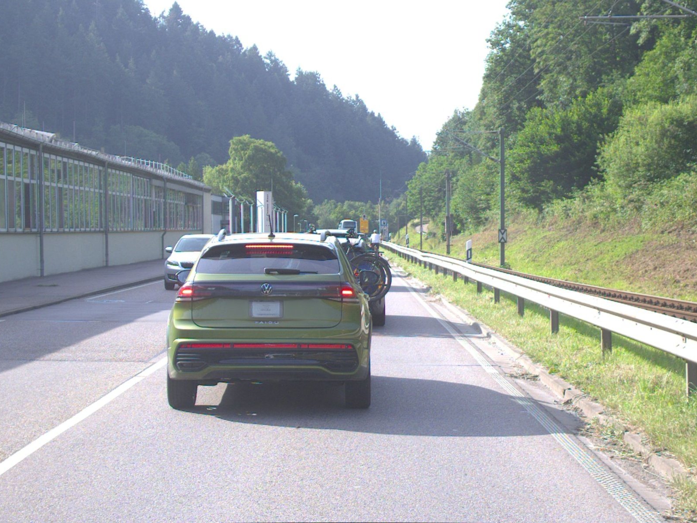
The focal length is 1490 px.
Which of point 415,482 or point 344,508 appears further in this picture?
point 415,482

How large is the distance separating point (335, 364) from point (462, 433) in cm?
111

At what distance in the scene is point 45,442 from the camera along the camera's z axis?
35.7 feet

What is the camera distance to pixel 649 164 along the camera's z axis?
74030 mm

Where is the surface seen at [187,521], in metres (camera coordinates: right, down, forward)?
(-0.86, 1.38, 7.98)

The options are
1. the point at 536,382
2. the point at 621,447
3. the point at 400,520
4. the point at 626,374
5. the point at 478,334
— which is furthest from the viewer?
the point at 478,334

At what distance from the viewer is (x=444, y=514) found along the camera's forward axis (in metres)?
8.28

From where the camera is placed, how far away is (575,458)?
10.3 metres

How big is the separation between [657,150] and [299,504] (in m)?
66.9

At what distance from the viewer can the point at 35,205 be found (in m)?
42.6

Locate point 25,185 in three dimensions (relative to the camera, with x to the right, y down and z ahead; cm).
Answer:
(-893, -207, 4119)

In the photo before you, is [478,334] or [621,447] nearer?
[621,447]

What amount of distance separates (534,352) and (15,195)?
24.2 meters

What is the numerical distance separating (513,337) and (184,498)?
13.0 meters

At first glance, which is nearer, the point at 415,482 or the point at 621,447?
the point at 415,482

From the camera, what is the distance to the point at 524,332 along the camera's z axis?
2086cm

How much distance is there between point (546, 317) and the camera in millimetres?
23635

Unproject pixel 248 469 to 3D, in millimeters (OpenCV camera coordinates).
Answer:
(-646, 1336, 9663)

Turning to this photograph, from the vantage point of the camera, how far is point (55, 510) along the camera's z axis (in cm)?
823

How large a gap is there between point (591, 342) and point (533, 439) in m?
7.30

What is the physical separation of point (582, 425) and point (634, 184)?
64.5 metres

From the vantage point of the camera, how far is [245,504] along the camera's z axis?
27.9ft

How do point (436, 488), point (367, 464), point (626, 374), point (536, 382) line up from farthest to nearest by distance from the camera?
point (536, 382) > point (626, 374) > point (367, 464) > point (436, 488)
